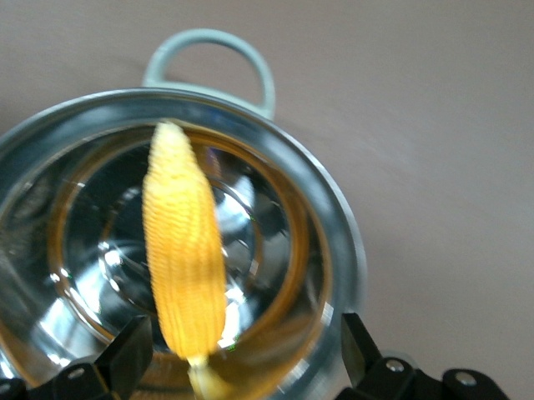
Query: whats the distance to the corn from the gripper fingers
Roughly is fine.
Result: Approximately 3 inches
